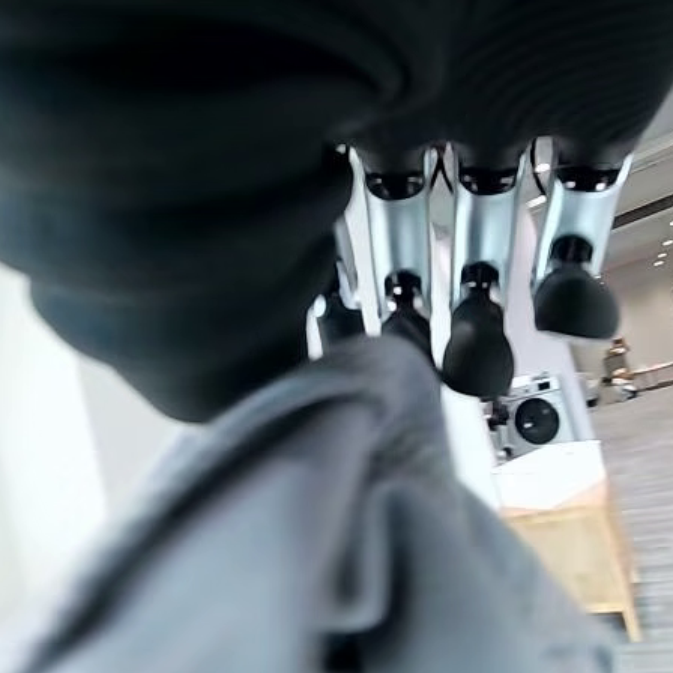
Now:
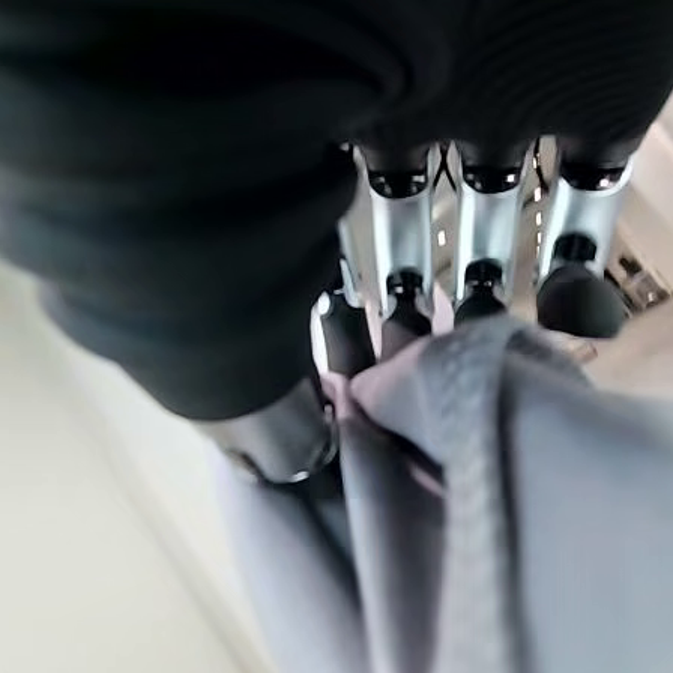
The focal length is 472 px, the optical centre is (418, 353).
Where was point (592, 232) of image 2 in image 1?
moved
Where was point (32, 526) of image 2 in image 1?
hidden
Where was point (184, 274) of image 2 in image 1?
on the gripper
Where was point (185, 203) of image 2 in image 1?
on the gripper
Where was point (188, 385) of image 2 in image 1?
on the gripper
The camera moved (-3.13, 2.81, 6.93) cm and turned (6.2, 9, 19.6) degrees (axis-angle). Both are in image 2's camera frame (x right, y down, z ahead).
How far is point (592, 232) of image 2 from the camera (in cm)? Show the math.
In image 1: it moved, so can't triangulate
Depth by eye ≈ 12.4 cm
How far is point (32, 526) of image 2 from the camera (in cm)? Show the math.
In image 1: hidden, so can't triangulate
Depth by eye ≈ 141.7 cm
